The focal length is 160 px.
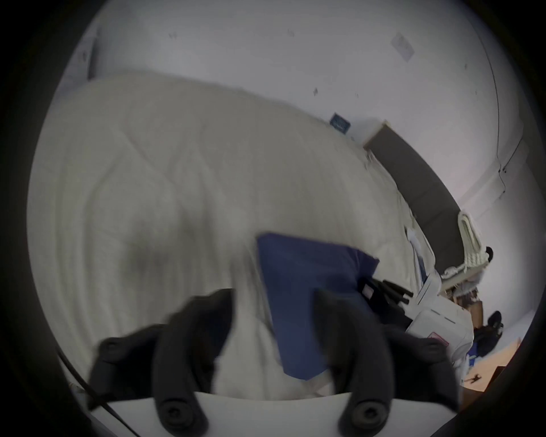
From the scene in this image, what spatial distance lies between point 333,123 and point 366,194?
0.80 metres

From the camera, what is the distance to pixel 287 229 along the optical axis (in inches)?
10.23

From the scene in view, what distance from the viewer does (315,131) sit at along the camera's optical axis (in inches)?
25.92

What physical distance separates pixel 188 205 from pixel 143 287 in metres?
0.12

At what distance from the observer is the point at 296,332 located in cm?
16.7

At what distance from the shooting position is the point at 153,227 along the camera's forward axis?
6.24 inches

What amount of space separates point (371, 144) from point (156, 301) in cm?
142.2

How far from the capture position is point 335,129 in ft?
3.08

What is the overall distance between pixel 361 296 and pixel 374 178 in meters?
0.69

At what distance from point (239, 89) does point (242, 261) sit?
0.86 meters

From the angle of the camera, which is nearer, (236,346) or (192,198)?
(236,346)

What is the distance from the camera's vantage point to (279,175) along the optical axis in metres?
0.33

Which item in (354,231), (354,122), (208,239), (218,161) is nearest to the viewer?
(208,239)

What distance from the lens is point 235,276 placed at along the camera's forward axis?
0.18 m

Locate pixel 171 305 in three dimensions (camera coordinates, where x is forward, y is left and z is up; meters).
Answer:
(0.127, 0.104, -0.088)

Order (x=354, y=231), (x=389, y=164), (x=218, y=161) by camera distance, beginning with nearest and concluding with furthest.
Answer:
(x=218, y=161) → (x=354, y=231) → (x=389, y=164)

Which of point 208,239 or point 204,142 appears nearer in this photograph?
point 208,239

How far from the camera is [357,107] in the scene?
0.90m

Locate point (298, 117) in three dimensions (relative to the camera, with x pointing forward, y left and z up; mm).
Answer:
(688, -125, 501)

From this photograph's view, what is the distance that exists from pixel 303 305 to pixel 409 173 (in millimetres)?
1036

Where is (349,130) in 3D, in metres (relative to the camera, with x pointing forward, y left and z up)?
(1.072, -0.605, 0.704)

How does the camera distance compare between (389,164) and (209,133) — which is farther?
(389,164)

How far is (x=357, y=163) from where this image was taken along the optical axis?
0.69 meters
